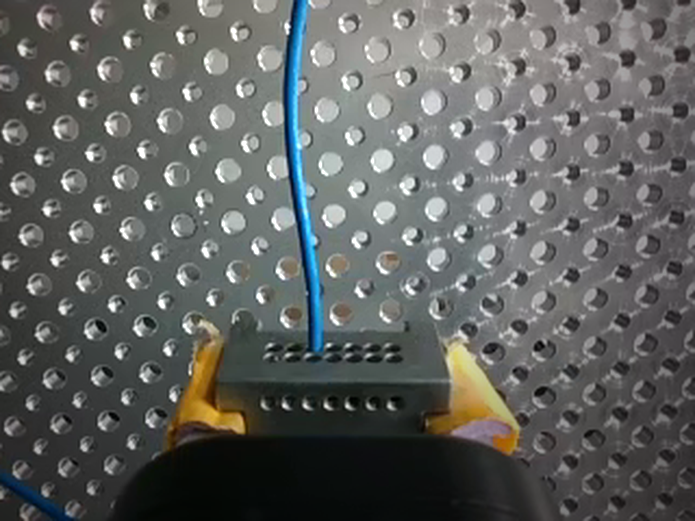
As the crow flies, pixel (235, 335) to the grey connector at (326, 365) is 2.1 centimetres.
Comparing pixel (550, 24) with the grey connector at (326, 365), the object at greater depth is pixel (550, 24).
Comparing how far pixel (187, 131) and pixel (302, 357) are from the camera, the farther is pixel (187, 131).
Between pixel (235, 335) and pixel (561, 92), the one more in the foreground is pixel (235, 335).
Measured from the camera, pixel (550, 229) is 25.8 centimetres away.
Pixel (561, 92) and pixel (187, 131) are 14.1 centimetres apart.
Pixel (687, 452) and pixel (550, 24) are 18.2 centimetres apart.
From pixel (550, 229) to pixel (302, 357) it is 16.6 centimetres.
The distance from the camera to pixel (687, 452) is 27.6 centimetres.
